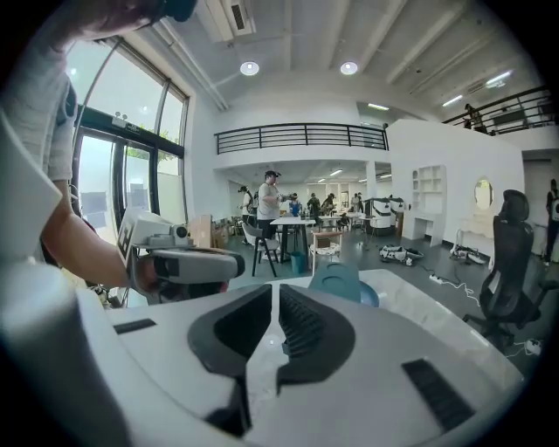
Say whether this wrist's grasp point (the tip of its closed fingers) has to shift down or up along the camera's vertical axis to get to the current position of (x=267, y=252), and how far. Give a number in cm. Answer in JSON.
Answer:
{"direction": "down", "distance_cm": 38.7}

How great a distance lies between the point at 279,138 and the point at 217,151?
224.9 cm

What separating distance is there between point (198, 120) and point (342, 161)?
474.6 centimetres

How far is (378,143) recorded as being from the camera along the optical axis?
142.09 inches

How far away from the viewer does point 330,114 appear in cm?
357.9

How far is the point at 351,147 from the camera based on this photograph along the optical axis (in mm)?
3625

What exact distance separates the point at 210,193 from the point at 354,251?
4.356 metres

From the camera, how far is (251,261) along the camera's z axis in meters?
2.498

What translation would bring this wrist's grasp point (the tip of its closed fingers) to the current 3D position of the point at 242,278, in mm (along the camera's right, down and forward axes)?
(-560, 838, 1821)

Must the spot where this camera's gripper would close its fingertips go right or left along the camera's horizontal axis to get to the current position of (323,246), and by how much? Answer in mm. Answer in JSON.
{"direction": "right", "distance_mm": 618}

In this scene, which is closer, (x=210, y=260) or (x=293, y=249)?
(x=210, y=260)

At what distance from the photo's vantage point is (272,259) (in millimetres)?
2436

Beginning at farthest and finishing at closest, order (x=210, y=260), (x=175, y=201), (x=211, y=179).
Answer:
(x=211, y=179)
(x=175, y=201)
(x=210, y=260)

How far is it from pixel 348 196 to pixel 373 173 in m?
2.785

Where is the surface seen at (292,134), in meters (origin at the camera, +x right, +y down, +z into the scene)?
(0.444, -2.830, 3.839)

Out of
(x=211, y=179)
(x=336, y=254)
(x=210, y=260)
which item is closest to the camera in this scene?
(x=210, y=260)

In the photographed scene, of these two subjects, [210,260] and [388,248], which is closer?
[210,260]

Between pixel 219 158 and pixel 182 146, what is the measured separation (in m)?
1.371

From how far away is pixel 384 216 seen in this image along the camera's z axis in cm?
303.0

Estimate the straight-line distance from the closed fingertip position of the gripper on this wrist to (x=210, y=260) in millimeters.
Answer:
59

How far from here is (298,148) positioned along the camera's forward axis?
380.8 centimetres

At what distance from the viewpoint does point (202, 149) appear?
334.2cm

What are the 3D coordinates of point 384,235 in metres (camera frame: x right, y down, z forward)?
(2.937, 0.388, 3.052)

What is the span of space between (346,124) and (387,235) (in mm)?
3817

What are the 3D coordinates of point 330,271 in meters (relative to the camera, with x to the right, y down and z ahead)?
(0.189, 0.181, 0.443)

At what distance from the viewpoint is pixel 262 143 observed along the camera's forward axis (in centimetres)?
396.8

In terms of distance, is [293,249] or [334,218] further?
[334,218]
